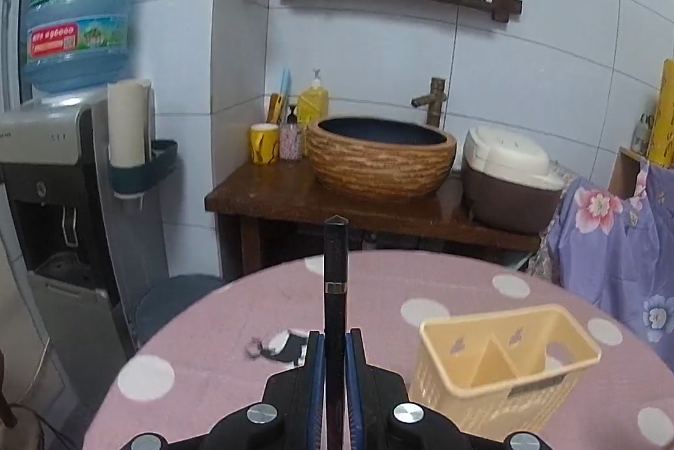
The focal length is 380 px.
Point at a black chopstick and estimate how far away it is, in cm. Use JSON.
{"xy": [336, 264], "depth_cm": 10.7}
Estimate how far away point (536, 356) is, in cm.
29.8
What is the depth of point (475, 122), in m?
1.109
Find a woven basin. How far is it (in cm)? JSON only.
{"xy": [380, 154], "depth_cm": 77.0}
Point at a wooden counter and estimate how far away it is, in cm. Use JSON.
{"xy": [286, 197], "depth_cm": 85.2}
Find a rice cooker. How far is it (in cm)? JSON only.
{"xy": [508, 178], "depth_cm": 69.9}
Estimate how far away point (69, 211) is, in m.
0.670
